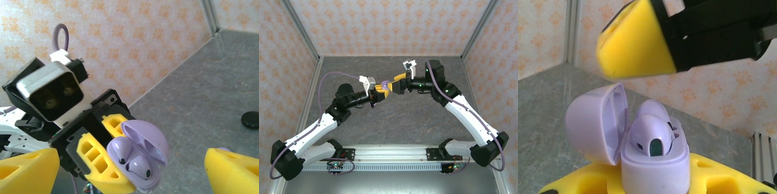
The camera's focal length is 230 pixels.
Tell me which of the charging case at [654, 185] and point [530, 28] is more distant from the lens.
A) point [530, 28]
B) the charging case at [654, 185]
A
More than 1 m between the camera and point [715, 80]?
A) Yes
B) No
B
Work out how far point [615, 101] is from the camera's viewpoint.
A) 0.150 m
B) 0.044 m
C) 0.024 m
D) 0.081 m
D
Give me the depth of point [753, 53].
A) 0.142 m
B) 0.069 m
A
